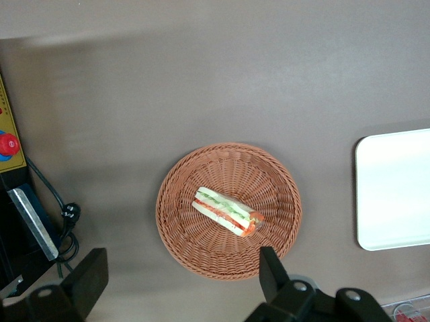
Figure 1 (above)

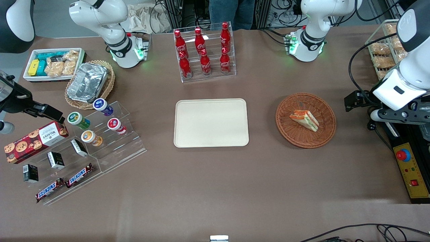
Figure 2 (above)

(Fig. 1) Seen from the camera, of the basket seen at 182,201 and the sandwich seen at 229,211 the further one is the basket.
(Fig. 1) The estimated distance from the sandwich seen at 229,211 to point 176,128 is 8.1 inches.
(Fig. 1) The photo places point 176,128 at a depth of 21.4 inches.
